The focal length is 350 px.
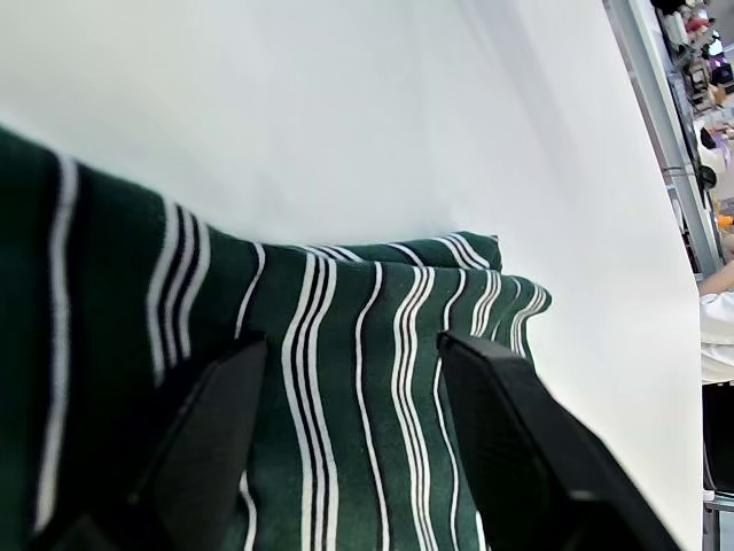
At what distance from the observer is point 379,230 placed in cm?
14.1

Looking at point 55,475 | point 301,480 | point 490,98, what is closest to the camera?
point 55,475

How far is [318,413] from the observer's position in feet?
0.37

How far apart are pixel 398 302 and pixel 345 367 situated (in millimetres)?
31

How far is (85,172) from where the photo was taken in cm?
8.1

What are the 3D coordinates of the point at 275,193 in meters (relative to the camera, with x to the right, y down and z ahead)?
(-0.028, -0.035, 0.112)

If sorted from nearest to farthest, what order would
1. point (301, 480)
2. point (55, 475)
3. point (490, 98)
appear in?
point (55, 475) < point (301, 480) < point (490, 98)

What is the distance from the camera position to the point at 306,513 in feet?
0.35

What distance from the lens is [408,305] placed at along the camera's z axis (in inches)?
5.24

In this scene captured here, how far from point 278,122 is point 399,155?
0.199 ft

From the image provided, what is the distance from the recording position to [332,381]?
0.379 feet

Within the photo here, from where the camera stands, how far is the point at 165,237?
0.09 meters

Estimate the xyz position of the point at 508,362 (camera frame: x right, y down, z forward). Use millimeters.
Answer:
(30, 13, 73)

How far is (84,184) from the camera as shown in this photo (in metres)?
0.08

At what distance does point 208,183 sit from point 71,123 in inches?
1.26

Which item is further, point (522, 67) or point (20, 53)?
point (522, 67)

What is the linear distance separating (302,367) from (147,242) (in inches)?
2.13

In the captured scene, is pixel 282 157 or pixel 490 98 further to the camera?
pixel 490 98

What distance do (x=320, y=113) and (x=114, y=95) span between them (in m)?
0.07

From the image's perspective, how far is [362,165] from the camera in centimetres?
14.1

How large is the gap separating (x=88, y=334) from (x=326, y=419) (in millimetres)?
68

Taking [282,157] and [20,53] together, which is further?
[282,157]

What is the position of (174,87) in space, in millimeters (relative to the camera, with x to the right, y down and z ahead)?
(-53, -60, 99)
